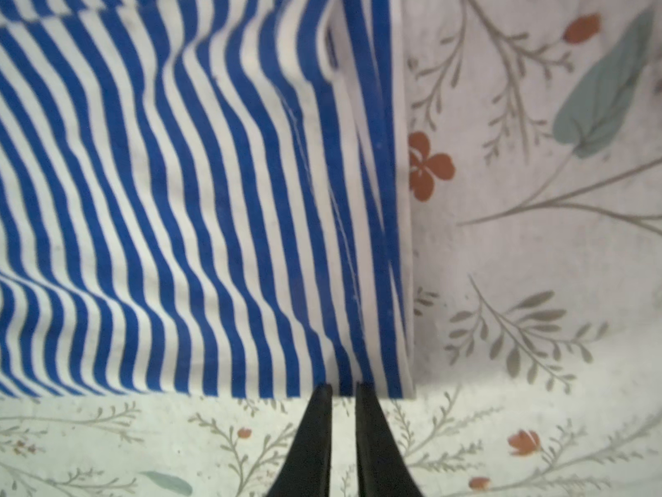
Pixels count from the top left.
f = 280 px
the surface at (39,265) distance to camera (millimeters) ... 102
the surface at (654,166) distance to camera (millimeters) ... 71
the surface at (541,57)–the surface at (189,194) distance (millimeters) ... 106
